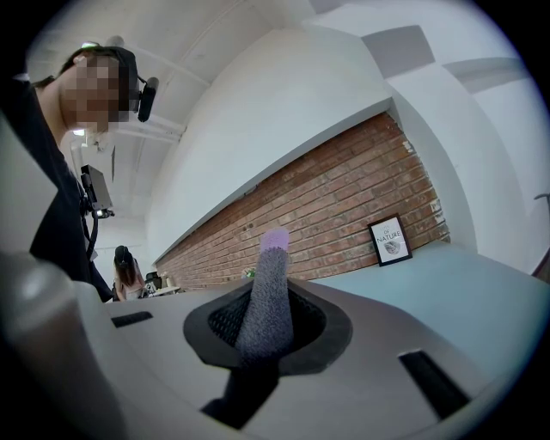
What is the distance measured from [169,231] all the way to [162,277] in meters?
1.54

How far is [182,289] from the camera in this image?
1.86 metres

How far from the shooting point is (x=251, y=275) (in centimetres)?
70.9

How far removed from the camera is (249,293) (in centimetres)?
7.8

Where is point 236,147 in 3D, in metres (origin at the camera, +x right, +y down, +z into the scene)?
(-0.239, -0.467, 0.829)

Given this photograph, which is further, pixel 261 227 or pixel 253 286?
pixel 261 227

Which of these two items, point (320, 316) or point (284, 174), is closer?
point (320, 316)

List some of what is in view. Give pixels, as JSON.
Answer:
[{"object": "cloth", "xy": [272, 262]}]

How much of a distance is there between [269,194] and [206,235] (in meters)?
0.87

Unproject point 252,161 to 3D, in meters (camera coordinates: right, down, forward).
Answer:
(-0.115, -0.319, 0.751)

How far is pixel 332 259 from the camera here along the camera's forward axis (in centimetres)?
63.3

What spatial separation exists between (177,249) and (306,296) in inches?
95.88

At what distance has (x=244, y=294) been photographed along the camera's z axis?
0.07 m

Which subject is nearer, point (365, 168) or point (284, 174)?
point (365, 168)

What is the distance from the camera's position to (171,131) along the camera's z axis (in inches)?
53.62

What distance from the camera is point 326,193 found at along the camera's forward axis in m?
0.65

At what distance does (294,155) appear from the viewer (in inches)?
25.78

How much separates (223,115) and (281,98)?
1.984 ft
